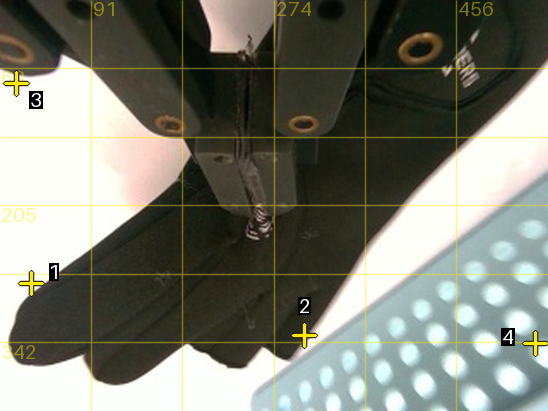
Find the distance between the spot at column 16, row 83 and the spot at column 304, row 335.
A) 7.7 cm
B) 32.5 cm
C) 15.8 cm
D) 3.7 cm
C
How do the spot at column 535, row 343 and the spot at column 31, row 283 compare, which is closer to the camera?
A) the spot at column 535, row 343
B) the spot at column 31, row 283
A
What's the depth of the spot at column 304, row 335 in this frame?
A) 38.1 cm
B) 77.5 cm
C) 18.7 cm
C
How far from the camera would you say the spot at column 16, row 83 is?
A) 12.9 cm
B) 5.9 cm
A
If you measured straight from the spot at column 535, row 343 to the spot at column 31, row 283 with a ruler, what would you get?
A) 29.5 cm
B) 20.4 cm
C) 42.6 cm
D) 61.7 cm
B
